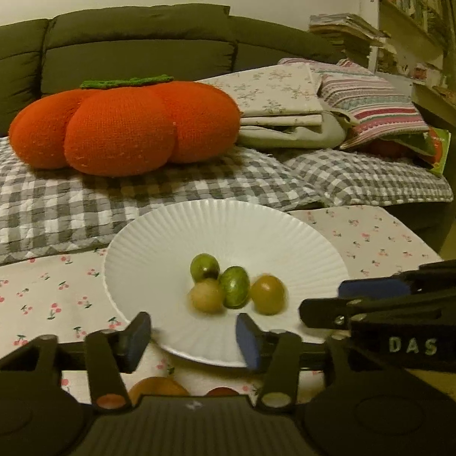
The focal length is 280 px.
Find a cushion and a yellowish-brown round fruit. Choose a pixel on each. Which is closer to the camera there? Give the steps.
Cushion: at (187, 41), depth ≈ 65.8 cm
Yellowish-brown round fruit: at (267, 292), depth ≈ 20.3 cm
Comparison: 20.3 < 65.8
Answer: yellowish-brown round fruit
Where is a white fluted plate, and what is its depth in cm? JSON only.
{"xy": [150, 255], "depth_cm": 25.8}
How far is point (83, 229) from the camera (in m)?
0.289
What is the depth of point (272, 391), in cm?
6.4
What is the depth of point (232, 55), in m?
0.711
